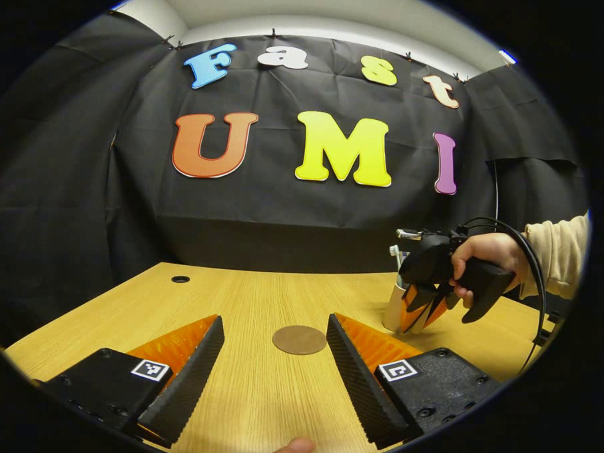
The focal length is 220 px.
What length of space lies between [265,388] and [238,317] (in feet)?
0.60

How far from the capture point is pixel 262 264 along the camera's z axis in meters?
0.63

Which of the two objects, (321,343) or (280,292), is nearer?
(321,343)

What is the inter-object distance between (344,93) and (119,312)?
1008 millimetres

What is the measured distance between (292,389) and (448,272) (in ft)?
0.86

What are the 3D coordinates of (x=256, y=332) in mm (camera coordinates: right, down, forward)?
(-69, 193, 296)

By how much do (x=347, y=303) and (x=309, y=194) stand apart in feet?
1.24

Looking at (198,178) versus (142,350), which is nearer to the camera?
(142,350)

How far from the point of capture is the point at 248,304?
0.40 metres

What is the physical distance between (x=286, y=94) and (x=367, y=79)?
0.41 meters

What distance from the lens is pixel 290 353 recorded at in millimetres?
251

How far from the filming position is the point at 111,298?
10.75 inches

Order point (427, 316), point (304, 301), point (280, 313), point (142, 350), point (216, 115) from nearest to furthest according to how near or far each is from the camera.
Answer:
point (142, 350), point (427, 316), point (280, 313), point (304, 301), point (216, 115)

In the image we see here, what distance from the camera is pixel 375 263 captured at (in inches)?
27.66

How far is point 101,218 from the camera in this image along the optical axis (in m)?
0.43

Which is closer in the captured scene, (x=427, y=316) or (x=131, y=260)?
(x=427, y=316)

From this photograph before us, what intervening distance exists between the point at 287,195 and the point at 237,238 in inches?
8.23

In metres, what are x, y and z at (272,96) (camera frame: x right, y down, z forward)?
(-0.091, -0.533, 0.628)

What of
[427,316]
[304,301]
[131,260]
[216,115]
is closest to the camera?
[427,316]

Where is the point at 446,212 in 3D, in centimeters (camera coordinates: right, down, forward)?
(58.6, -6.6, 71.5)

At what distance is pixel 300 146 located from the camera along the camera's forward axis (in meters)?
0.64

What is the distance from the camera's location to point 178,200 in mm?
553

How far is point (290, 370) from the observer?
0.695ft
